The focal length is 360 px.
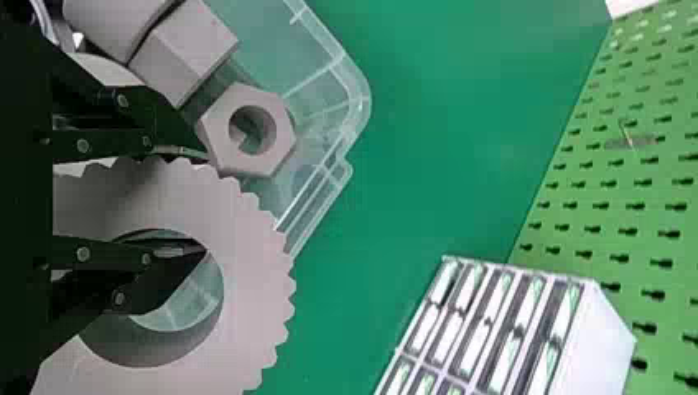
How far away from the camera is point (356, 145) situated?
0.498m

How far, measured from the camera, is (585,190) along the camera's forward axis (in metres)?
0.654

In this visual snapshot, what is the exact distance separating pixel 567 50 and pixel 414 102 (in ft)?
1.637

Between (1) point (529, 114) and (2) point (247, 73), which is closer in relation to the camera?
(2) point (247, 73)

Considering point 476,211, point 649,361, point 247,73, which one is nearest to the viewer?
point 247,73

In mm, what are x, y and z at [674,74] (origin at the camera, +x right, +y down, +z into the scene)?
(629, -245, 684)

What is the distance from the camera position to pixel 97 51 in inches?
11.98

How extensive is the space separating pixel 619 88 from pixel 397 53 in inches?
21.74

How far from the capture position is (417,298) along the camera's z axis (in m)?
0.549

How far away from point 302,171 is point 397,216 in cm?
24.8

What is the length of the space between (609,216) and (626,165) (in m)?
0.115

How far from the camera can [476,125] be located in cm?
63.1

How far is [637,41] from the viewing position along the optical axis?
0.808 m

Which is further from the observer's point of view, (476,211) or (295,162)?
(476,211)

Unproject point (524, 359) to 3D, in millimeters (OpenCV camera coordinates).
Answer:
(191, 175, 388)

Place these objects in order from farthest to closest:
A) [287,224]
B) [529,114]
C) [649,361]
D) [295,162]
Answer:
[529,114] → [649,361] → [295,162] → [287,224]

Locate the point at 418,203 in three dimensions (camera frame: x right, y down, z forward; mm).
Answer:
(106, 4, 555)

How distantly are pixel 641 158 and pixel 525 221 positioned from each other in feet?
0.711

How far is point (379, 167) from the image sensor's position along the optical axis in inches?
20.36

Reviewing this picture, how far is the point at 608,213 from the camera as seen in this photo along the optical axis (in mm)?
596

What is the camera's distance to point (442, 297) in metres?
0.519

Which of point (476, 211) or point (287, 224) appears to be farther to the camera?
point (476, 211)

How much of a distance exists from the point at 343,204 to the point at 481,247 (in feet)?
0.967
